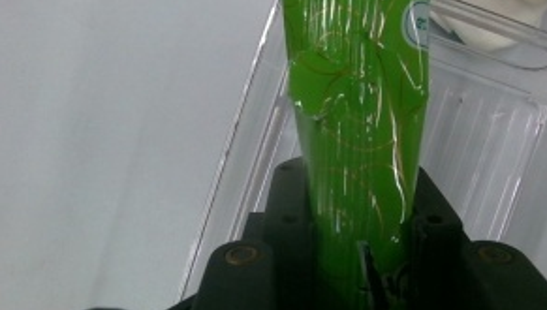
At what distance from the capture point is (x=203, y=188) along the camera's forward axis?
23.2cm

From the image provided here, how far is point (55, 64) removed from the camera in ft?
0.776

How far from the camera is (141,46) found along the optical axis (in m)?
0.233

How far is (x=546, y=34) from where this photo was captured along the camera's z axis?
8.63 inches

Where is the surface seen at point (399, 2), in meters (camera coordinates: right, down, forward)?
(0.024, -0.029, 0.075)

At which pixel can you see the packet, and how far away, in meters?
(359, 109), 0.077 meters

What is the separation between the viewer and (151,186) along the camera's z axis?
0.767 feet

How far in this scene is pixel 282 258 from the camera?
0.256ft

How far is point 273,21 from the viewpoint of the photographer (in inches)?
8.98

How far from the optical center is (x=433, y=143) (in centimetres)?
22.4

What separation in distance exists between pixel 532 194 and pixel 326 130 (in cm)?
20.1

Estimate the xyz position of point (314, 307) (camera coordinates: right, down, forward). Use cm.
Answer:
(0.9, 3.1, 8.2)

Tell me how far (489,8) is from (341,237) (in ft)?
0.622

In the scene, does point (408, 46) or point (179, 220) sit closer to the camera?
point (408, 46)

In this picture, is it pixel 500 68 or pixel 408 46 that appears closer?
pixel 408 46

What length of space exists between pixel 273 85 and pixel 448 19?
9.9 cm

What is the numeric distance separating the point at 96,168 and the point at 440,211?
20.4 cm
